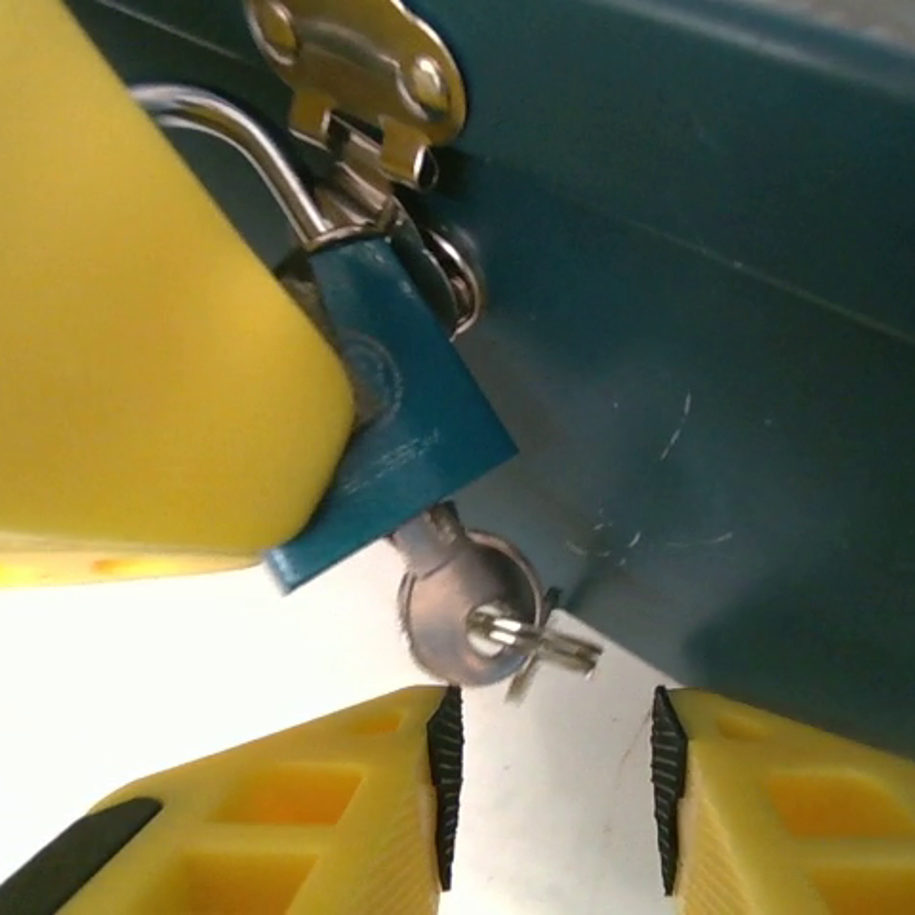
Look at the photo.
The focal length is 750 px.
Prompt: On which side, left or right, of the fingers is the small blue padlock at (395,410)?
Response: left

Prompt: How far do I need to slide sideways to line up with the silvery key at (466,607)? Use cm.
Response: 1.1 left

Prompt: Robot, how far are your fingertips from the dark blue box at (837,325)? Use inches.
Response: 2.4

